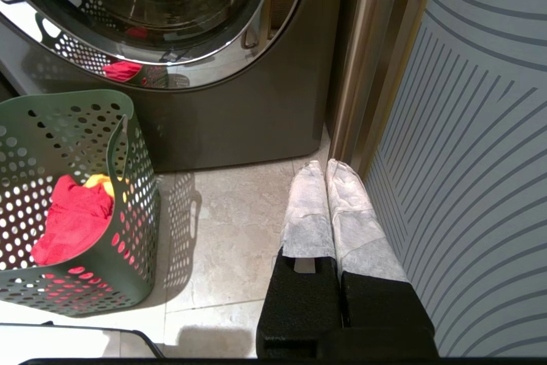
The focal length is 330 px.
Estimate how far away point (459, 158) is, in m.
0.25
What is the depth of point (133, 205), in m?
0.59
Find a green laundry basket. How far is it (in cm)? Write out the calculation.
Position in the image: (49, 136)
Edge pixels: (65, 93), (65, 315)
Span in the image = 315 − 93 = 222 px
Actual span ≈ 43.5 cm
Distance = focal length × actual span / span in the image = 330 × 43.5 / 222 = 64.7 cm
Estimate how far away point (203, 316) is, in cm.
68.4
